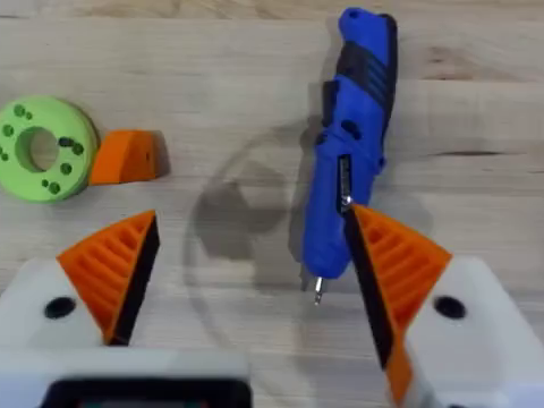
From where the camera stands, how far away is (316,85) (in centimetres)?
34.4

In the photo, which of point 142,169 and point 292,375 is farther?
point 292,375

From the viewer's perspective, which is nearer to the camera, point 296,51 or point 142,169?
point 142,169

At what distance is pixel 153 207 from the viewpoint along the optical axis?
0.35m

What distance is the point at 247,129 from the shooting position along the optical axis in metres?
0.35

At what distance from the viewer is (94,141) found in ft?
1.11

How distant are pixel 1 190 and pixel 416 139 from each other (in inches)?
14.16

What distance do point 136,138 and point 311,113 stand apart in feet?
0.47

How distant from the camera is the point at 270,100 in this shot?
345 millimetres

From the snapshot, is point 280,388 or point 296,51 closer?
point 296,51

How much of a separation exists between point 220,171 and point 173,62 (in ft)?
0.33

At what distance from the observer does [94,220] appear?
35.3 cm

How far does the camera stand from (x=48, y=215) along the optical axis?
353 mm

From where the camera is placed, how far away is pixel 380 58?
0.31 meters

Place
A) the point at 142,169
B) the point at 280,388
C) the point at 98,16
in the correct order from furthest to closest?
the point at 280,388 → the point at 98,16 → the point at 142,169

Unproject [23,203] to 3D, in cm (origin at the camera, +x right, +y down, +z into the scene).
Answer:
(-22.0, 0.0, 35.1)

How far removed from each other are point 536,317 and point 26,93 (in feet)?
1.55

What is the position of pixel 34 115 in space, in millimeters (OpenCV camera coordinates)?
(-194, -73, 324)

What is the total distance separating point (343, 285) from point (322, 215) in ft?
0.27

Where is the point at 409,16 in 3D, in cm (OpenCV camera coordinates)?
(11.0, -15.1, 34.0)

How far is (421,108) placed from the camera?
1.138 ft

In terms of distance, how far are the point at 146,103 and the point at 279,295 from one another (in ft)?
0.66

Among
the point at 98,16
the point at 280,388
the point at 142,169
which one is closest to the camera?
the point at 142,169
